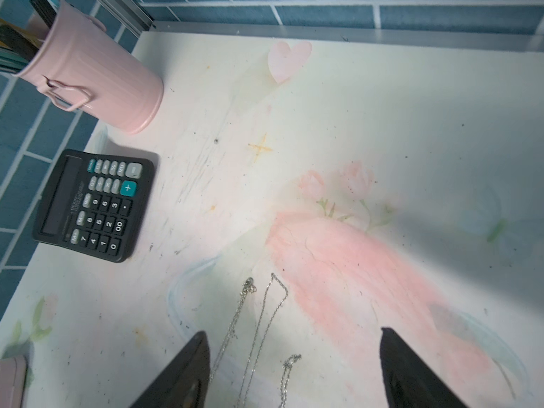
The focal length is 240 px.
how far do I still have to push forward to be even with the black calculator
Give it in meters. 0.209 m.
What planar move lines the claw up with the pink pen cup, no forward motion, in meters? Left by 0.215 m / up by 0.090 m.
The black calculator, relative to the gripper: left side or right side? Left.
